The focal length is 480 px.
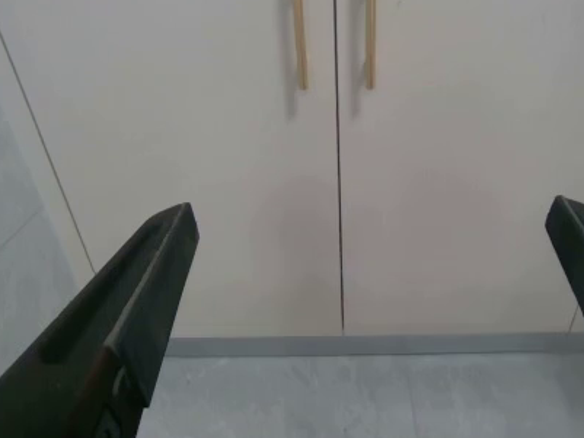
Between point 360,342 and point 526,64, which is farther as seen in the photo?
point 360,342

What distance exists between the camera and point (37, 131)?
0.661 metres

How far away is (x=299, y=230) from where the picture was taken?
0.723 meters

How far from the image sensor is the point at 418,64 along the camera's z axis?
1.872 feet

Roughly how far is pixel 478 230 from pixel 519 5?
315mm

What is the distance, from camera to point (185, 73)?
602mm

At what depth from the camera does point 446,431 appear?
2.659ft

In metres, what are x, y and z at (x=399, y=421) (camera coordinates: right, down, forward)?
(0.196, 0.369, 0.837)

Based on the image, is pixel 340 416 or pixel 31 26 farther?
pixel 340 416

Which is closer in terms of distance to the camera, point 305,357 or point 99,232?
point 99,232

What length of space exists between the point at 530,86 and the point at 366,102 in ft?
0.675

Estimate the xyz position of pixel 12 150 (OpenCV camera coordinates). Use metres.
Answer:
(-0.365, -0.089, 0.665)

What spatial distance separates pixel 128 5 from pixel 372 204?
391mm

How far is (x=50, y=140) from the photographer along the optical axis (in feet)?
2.193

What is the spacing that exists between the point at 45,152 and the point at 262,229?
1.013ft

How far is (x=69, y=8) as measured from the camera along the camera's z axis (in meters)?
0.571

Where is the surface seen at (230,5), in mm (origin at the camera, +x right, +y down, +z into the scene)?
(-67, -240, 553)

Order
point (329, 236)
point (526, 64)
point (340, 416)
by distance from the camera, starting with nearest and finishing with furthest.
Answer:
point (526, 64) < point (329, 236) < point (340, 416)

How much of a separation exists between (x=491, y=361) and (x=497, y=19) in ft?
2.159

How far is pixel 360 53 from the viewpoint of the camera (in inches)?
22.44

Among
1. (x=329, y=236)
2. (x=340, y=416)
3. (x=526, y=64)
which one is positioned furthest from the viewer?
(x=340, y=416)

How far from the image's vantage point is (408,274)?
0.758 m

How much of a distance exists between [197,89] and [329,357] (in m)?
0.591
